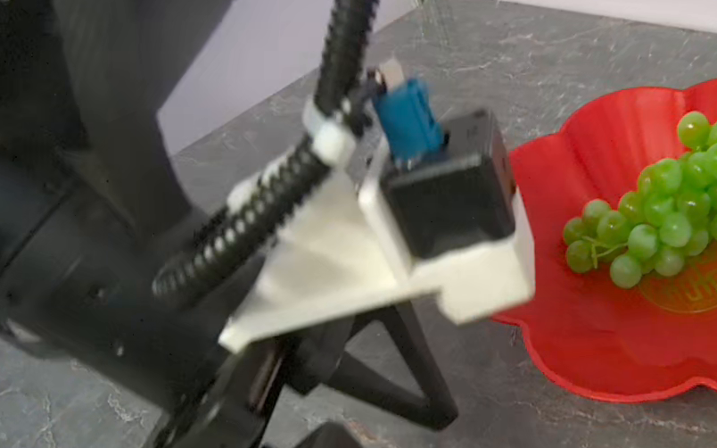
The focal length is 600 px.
please estimate depth for point (559, 76)
Use cm. A rough figure will do. Leave out the unit.

55

Could you figure out which of point (559, 300) and point (65, 335) is farther away?

point (559, 300)

Find the distance between point (612, 148) and the camera. Use cm. A rough figure will do. Leave out the unit.

38

Checking: how far is point (700, 203) from point (642, 240) in cm? A rough figure will do. Leave out the unit.

4

How far off is point (470, 128) from whoever took this picture in cm? A rough figure will do. Leave out the unit.

15

How far does the camera sit from point (700, 203) in cm? A rough figure will do. Leave out the unit.

30

Is point (642, 240) more than 10 cm from where the picture was taken?

yep

